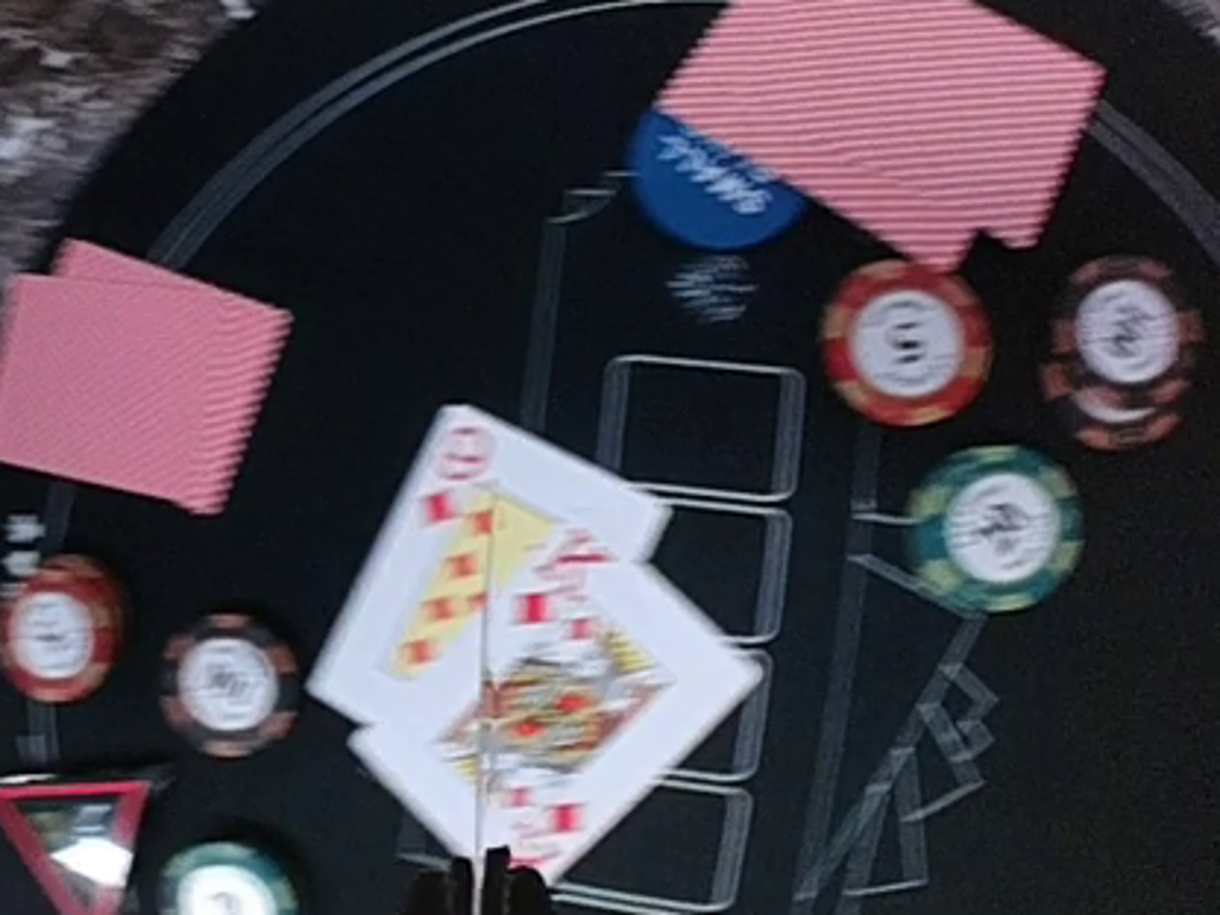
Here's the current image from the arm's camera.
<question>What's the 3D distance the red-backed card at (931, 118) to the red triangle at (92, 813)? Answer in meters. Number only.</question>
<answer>0.309</answer>
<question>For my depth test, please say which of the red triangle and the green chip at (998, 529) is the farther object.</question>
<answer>red triangle</answer>
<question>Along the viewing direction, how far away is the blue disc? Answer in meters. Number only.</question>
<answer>0.254</answer>
